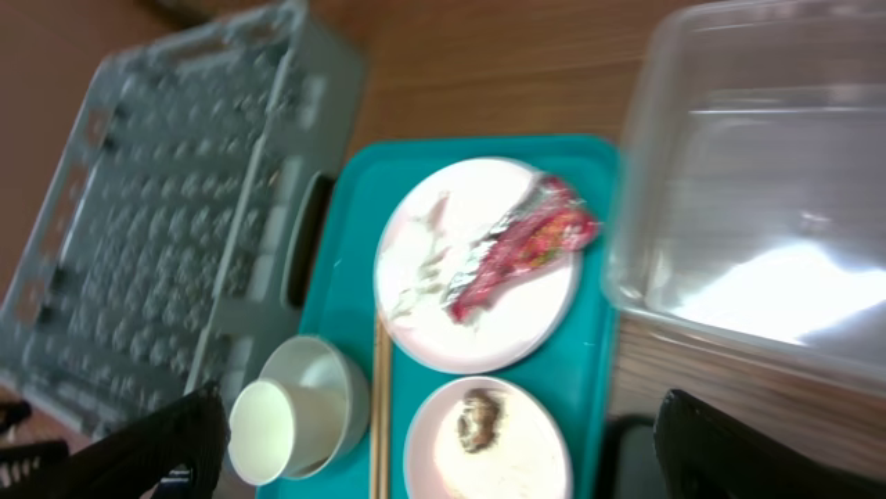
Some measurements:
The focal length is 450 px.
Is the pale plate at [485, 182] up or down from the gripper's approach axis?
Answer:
Down.
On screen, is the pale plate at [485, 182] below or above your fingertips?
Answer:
Above.
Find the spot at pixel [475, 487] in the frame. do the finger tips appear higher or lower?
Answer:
Higher.
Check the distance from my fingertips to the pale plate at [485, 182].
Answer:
12.9 in.
